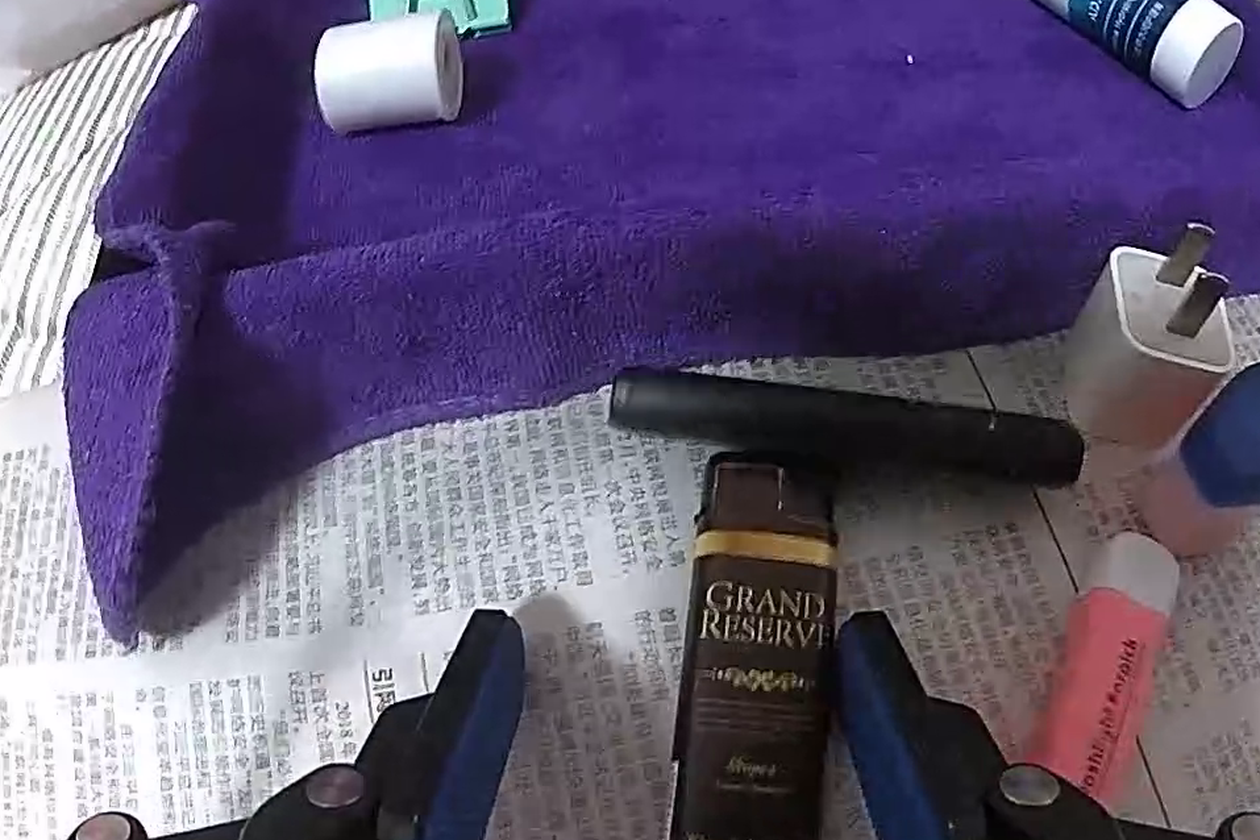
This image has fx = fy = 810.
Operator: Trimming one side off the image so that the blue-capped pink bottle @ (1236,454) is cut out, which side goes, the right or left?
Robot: right
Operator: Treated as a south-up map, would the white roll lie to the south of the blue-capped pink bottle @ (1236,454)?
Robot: yes
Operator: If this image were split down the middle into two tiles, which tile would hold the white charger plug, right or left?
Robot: right
